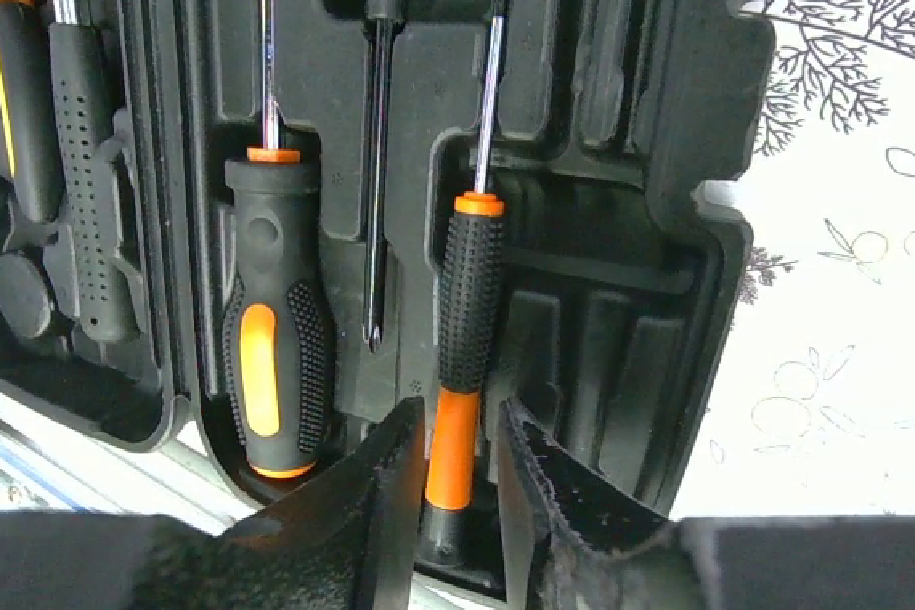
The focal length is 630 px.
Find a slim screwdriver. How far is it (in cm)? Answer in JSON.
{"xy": [467, 288], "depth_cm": 14.4}
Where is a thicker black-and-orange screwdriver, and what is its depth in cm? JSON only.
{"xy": [273, 328], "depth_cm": 17.4}
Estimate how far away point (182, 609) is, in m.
0.031
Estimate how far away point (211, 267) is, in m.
0.183
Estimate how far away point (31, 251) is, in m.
0.248
